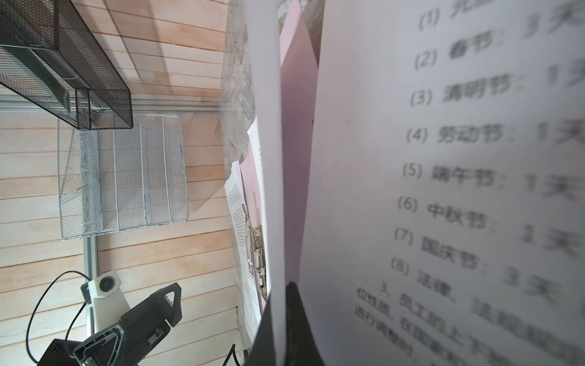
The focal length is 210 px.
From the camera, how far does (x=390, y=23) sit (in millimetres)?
70

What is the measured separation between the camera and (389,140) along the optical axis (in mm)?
71

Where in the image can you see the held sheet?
(269, 142)

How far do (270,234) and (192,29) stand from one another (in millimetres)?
567

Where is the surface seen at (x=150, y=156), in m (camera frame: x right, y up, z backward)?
(-0.398, 0.069, -0.642)

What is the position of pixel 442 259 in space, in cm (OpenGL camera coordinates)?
(4.9, -2.2, -6.1)

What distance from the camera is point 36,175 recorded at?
638mm

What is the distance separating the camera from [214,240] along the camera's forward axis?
786mm

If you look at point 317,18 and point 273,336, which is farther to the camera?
point 317,18

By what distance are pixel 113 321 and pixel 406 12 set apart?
18.56 inches

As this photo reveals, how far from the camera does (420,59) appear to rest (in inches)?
2.44

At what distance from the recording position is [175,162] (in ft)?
2.18

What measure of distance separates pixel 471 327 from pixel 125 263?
879mm

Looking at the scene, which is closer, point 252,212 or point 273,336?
point 273,336

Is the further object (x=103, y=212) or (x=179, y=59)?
(x=103, y=212)

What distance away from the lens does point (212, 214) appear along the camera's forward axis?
0.79 m

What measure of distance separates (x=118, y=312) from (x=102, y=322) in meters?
0.02

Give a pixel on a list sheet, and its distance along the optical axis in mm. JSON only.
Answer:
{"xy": [443, 159], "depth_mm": 58}

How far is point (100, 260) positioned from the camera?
0.67 metres
